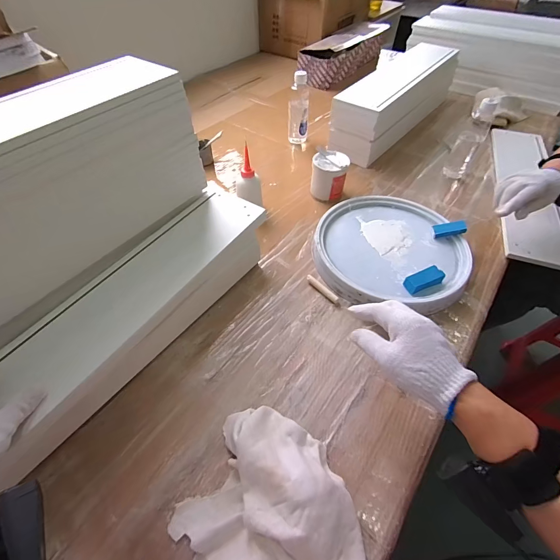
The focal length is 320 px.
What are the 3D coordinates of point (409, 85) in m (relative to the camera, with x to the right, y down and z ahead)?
(0.355, -0.541, 0.878)

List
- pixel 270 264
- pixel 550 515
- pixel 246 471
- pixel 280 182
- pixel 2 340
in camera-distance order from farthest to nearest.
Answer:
pixel 280 182
pixel 270 264
pixel 2 340
pixel 246 471
pixel 550 515

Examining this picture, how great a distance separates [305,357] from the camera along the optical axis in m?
0.535

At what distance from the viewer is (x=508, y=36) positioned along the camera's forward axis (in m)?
1.174

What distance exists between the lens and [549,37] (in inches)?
44.09

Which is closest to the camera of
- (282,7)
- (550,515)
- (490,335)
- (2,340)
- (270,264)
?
(550,515)

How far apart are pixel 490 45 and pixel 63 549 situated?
5.910ft

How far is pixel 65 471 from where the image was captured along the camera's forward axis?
424mm

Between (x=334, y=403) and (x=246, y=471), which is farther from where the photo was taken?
(x=334, y=403)

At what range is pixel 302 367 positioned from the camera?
524 millimetres

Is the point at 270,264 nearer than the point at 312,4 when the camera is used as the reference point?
Yes

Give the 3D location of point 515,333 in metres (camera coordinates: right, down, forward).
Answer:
(0.975, 0.220, 1.413)

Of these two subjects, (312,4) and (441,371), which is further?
(312,4)

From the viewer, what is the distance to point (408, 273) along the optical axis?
62.2 centimetres

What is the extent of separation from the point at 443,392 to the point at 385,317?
0.092m

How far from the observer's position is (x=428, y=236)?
68.8 cm

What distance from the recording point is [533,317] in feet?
4.425

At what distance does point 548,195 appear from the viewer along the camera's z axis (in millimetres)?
648

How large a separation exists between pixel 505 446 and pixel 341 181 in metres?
0.594

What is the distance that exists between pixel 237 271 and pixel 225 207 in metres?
0.126

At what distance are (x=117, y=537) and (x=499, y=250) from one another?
82.0 centimetres

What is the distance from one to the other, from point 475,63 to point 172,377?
157.6 centimetres

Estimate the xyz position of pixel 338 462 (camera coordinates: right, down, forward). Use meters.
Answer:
(0.075, 0.240, 0.443)
